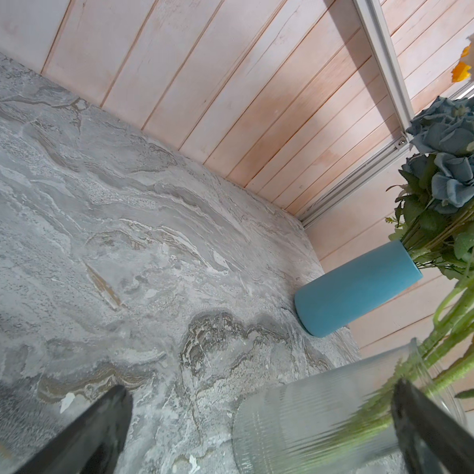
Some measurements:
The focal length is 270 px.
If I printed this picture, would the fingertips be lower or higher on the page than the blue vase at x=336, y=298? lower
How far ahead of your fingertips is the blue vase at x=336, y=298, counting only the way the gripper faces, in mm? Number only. 315
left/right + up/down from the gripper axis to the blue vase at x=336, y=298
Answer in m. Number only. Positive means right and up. 0.141, -0.202
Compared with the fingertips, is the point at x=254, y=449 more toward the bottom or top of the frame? bottom
